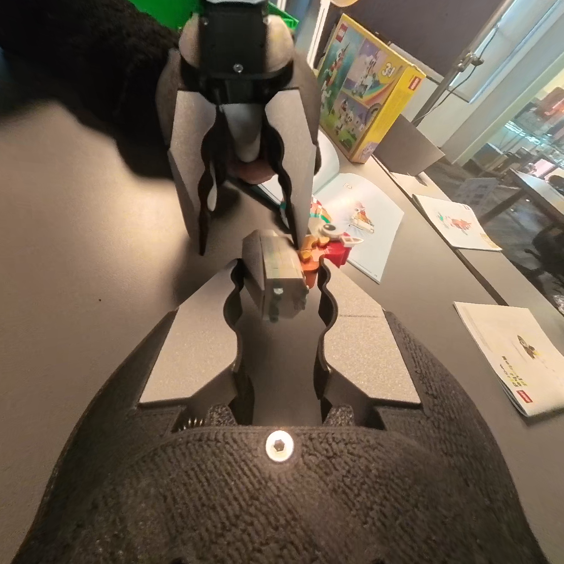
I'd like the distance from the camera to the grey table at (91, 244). Around 164 millimetres.
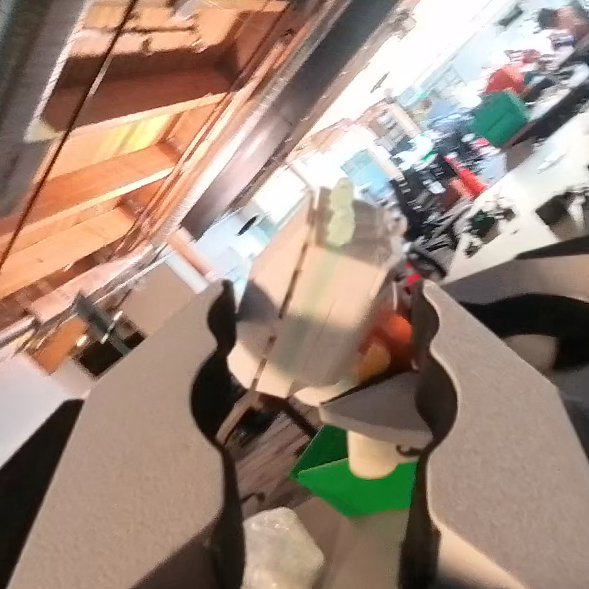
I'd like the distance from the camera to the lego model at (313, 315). Around 127 millimetres.
